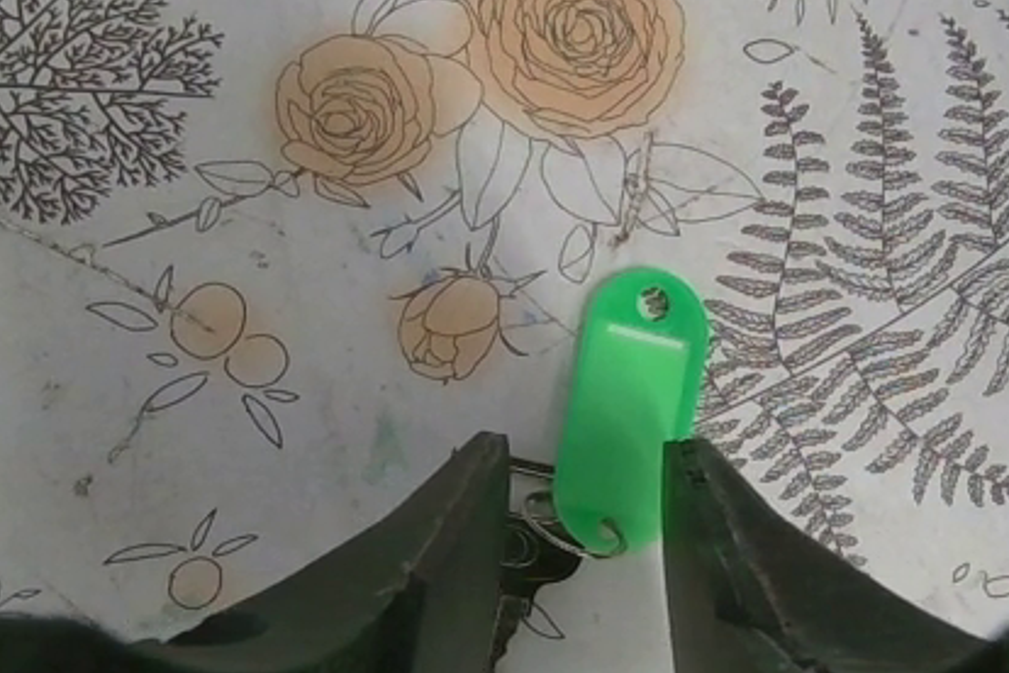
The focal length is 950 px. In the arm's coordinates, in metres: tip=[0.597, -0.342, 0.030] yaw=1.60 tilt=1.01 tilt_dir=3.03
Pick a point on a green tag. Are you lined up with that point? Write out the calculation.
Green tag: pixel (642, 332)
Where the gripper would land if lowered vertically: (567, 457)
Gap right in the picture ≈ 0.013 m
Gap up in the picture ≈ 0.021 m
Picture right, in the arm's axes = (cos(yaw), sin(yaw)) = (cos(1.60), sin(1.60)) = (-0.029, 1.000)
Picture up, in the arm's axes = (-sin(yaw), cos(yaw)) = (-1.000, -0.029)
Move = gap right × picture right + gap up × picture up = 0.013 × (-0.029, 1.000) + 0.021 × (-1.000, -0.029) = (-0.021, 0.012) m
Goal = tip + move = (0.597, -0.342) + (-0.021, 0.012) = (0.576, -0.330) m
Distance to move = √((-0.021)² + 0.012²) = 0.024 m
Lined up (within 0.02 m)? 0.024 ≥ 0.02, so no
